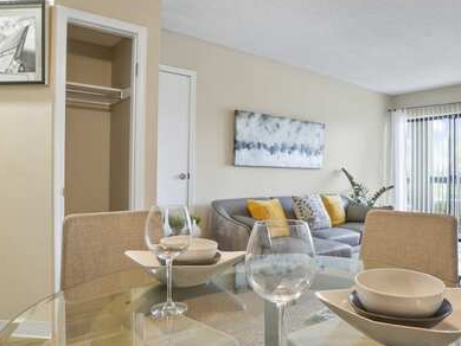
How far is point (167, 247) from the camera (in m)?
1.065
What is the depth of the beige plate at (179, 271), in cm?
123.3
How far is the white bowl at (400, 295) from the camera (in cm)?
78.8
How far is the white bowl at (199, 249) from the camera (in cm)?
123.1
